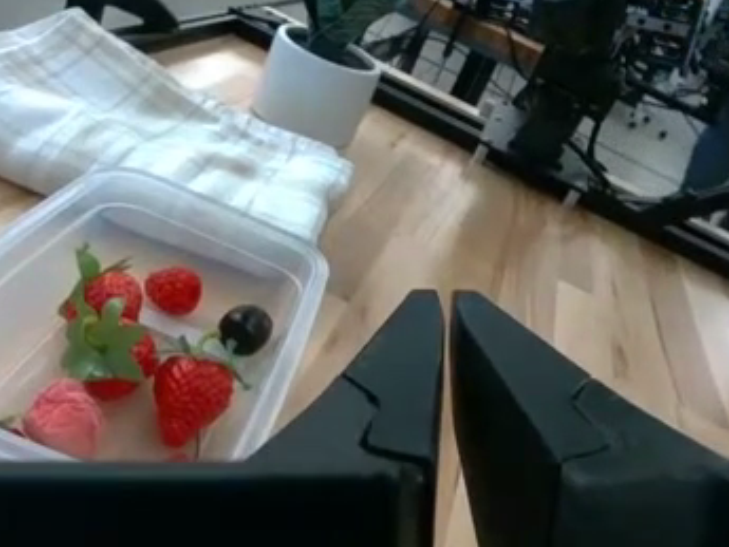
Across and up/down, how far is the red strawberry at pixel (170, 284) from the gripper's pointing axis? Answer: 0.120m to the left and 0.094m down
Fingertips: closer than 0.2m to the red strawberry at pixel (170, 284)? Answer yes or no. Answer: No
